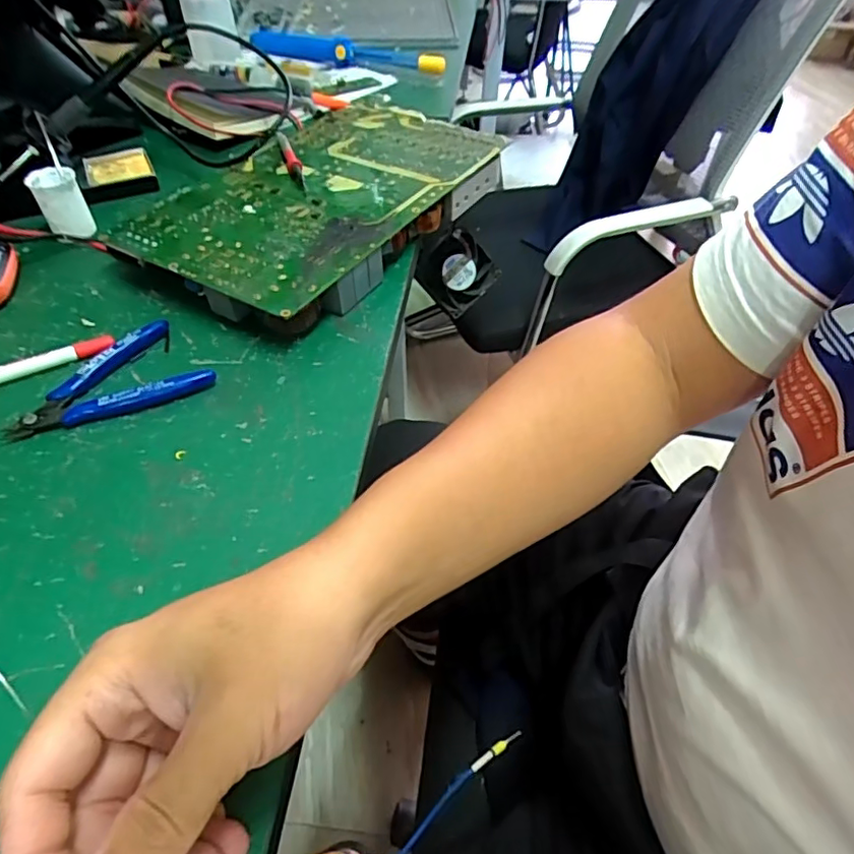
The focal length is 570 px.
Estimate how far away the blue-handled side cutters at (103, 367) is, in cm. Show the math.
Edge pixels: (3, 439), (212, 370)
Physical size ≈ 14.5 cm
Size in the image = sqrt((212 - 3)^2 + (439 - 370)^2) = 220 px
Distance from the camera = focal length * physical size / size in the image = 570 * 14.5 / 220 = 37.6 cm
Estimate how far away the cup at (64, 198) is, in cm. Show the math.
Edge pixels: (47, 167), (77, 238)
Physical size ≈ 6.6 cm
Size in the image = sqrt((77 - 47)^2 + (238 - 167)^2) = 77 px
Distance from the camera = focal length * physical size / size in the image = 570 * 6.6 / 77 = 48.9 cm
